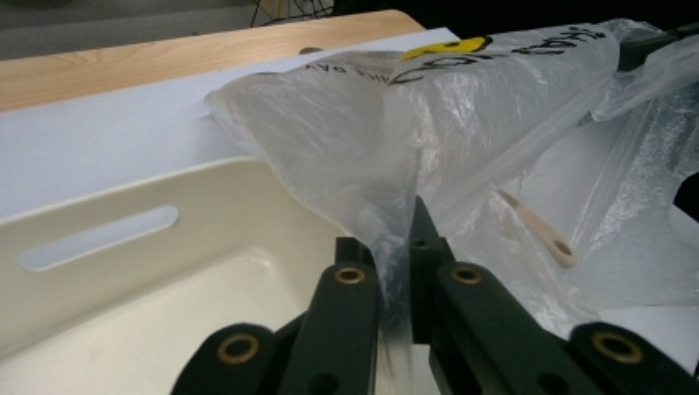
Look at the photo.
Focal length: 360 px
Prompt: Now find how far the point at (221, 191) is from the cream tray at (124, 278).
[a] 77 mm
[b] 110 mm
Response: a

Prompt: I'd like to know which is nearer the camera: the point at (518, 353) or the point at (221, 191).
[a] the point at (518, 353)
[b] the point at (221, 191)
Response: a

Prompt: Range to the cream tray at (124, 278)?
[a] 208 mm
[b] 103 mm
[c] 25 mm
[d] 51 mm
Response: a

Prompt: Next, the distance between the point at (140, 114) and the point at (518, 353).
[a] 569 mm
[b] 223 mm
[c] 356 mm
[d] 911 mm
Response: c

